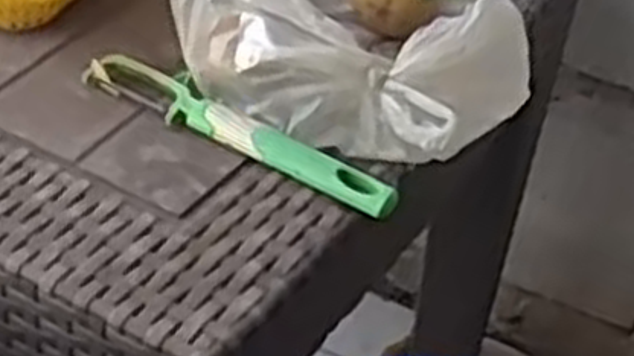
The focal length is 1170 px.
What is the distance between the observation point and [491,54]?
1.938ft

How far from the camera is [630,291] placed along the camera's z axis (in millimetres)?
1038

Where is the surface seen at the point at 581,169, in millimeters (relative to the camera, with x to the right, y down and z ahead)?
(218, -7, 980)

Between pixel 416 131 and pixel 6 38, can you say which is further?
pixel 6 38

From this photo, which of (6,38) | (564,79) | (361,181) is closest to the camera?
(361,181)

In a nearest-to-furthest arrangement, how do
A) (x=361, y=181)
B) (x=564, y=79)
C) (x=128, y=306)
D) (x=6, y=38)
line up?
(x=128, y=306), (x=361, y=181), (x=6, y=38), (x=564, y=79)

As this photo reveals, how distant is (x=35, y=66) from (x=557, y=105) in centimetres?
48.4

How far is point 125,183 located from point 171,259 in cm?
5.3

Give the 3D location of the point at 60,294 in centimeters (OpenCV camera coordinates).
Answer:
(-11.2, 5.1, 50.6)

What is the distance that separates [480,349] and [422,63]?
0.558 meters

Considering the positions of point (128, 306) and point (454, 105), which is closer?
point (128, 306)

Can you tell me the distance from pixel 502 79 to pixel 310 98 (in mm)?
99

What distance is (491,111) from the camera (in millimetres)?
589

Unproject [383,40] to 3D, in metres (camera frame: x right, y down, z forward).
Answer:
(0.037, -0.078, 0.662)

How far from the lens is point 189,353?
488mm

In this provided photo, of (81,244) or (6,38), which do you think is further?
(6,38)

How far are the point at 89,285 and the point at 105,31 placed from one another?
18.8cm

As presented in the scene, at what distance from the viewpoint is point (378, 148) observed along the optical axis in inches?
23.04

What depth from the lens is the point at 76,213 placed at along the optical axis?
0.535 meters

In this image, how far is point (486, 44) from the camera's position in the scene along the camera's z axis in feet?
1.933

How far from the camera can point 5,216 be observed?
528 mm

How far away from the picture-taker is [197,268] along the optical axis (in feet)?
1.709

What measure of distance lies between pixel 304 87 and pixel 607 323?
0.580 meters
